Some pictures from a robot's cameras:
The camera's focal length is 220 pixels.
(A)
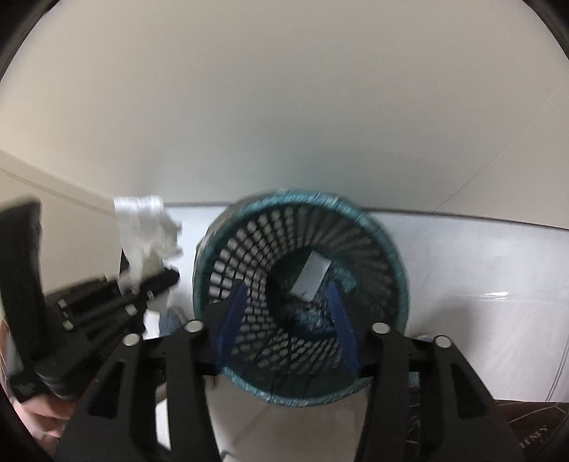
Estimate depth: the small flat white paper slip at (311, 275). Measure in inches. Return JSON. {"result_in": 18.9}
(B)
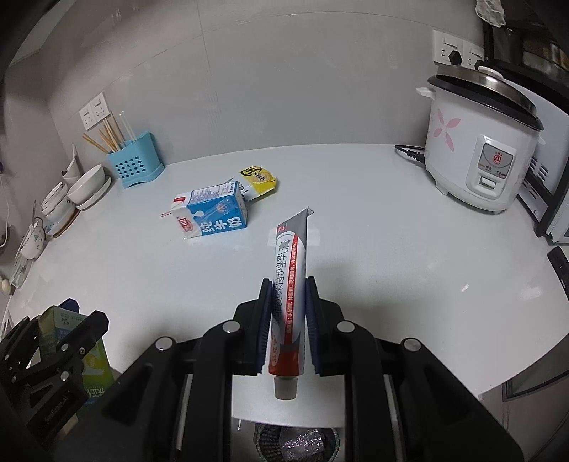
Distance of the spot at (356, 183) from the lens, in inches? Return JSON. {"result_in": 15.1}
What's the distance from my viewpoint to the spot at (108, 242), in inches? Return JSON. {"result_in": 14.6}
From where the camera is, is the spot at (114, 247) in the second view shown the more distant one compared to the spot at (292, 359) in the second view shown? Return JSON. {"result": true}
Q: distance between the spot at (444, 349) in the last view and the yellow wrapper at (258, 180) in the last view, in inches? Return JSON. {"result_in": 15.2}
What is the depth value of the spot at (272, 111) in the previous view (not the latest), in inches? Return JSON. {"result_in": 6.7}
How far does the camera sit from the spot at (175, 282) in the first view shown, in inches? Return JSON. {"result_in": 6.7}
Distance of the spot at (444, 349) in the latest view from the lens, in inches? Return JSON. {"result_in": 6.6}
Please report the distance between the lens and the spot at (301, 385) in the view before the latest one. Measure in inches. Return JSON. {"result_in": 10.0}
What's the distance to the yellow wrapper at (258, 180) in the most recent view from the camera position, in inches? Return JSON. {"result_in": 15.3}
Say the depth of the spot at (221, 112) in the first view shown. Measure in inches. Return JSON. {"result_in": 6.8}
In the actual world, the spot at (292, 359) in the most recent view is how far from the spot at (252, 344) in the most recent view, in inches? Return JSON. {"result_in": 1.3}
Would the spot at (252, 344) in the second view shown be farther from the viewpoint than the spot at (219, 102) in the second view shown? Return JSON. {"result": false}
